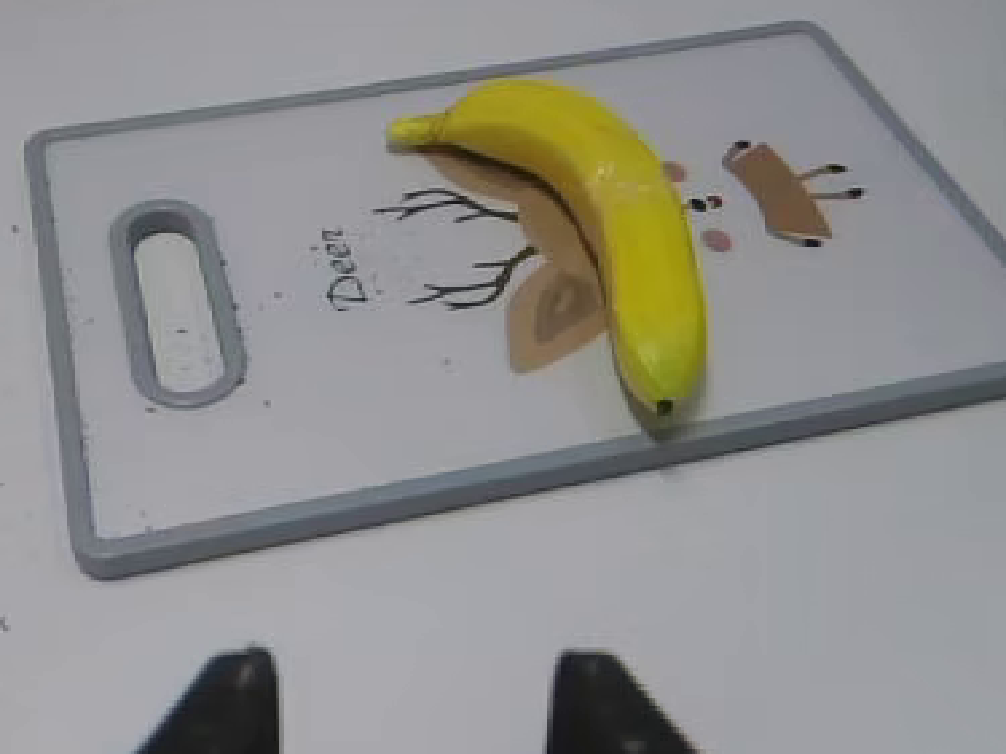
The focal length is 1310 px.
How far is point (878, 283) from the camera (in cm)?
48.6
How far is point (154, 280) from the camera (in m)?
0.487
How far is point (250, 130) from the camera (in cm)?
54.1
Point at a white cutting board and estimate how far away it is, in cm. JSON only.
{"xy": [376, 406], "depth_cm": 44.4}
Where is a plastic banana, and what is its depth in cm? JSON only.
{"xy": [556, 132], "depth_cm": 49.4}
